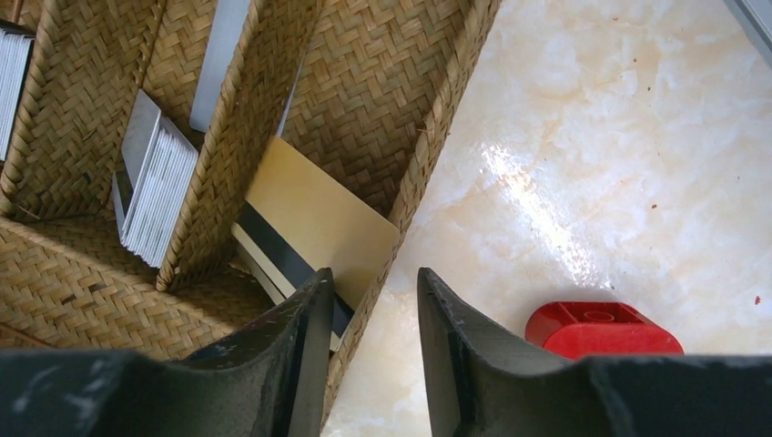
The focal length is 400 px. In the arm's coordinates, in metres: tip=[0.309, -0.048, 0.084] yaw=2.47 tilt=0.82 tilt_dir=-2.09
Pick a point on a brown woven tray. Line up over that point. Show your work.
Brown woven tray: at (390, 59)
Going straight down, the gripper lands at: (378, 272)
Error right in the image ~ -0.005 m, after correcting for the viewing angle (in raw pixels, the point is right of the landing spot)
Error up in the image ~ 0.101 m
Image right, in the arm's axes = (cos(yaw), sin(yaw)) = (cos(2.47), sin(2.47)) = (-0.783, 0.622)
Image up, in the arm's axes = (-sin(yaw), cos(yaw)) = (-0.622, -0.783)
Move = error right * image right + error up * image up = -0.005 * (-0.783, 0.622) + 0.101 * (-0.622, -0.783) = (-0.059, -0.082) m
New position = tip + move = (0.309, -0.048) + (-0.059, -0.082) = (0.250, -0.130) m
Distance to move = sqrt((-0.059)**2 + (-0.082)**2) = 0.101 m
Lined up to begin with (within 0.02 m)? 0.101 >= 0.02, so no
